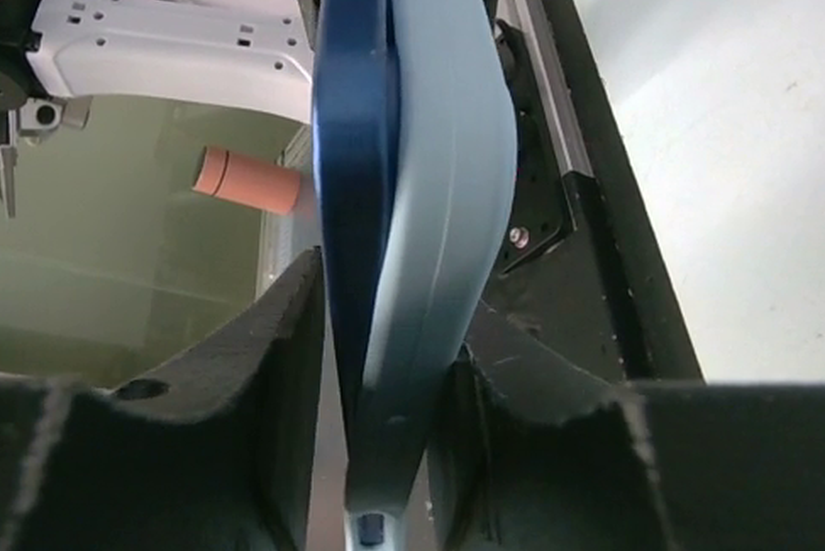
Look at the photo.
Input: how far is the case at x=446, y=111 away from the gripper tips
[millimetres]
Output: 85
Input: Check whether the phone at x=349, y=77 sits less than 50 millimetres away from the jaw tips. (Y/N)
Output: N.
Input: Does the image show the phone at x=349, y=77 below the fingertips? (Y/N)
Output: N.
